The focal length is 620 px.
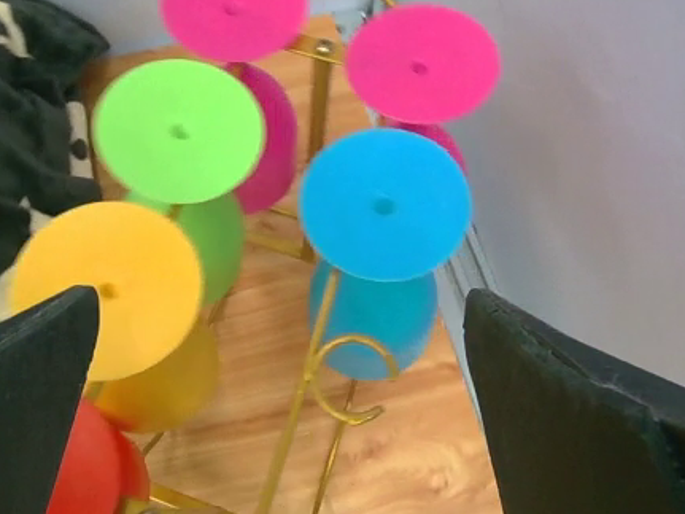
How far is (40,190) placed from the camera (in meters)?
0.470

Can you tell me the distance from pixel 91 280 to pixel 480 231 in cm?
51.2

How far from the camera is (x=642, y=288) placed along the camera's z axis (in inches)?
16.93

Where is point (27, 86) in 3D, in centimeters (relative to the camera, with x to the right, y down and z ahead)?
(-28.1, -15.2, 52.7)

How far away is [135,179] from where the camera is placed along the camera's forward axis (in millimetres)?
260

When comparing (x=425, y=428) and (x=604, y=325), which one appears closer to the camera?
(x=604, y=325)

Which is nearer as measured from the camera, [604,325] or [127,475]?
[127,475]

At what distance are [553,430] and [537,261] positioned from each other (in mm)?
490

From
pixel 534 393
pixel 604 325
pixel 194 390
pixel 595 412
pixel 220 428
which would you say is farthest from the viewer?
pixel 220 428

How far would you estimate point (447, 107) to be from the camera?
11.51 inches

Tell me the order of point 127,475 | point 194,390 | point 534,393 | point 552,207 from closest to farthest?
1. point 534,393
2. point 127,475
3. point 194,390
4. point 552,207

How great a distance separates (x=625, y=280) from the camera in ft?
1.463

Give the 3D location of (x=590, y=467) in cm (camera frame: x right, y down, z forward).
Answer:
(3.4, 2.9, 8.9)

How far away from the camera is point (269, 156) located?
1.325 feet

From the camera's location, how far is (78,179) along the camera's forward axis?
0.517 m

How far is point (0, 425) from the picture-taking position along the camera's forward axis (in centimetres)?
10.1

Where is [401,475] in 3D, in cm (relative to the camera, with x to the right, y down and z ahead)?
(5.0, 18.9, 55.1)

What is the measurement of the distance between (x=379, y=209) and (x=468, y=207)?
0.039m

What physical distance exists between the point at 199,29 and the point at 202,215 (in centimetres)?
9.8

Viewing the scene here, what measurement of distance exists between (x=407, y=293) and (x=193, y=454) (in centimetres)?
30.3

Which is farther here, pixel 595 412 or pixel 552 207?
pixel 552 207

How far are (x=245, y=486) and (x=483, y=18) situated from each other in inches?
18.19

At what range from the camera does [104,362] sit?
23.0 cm
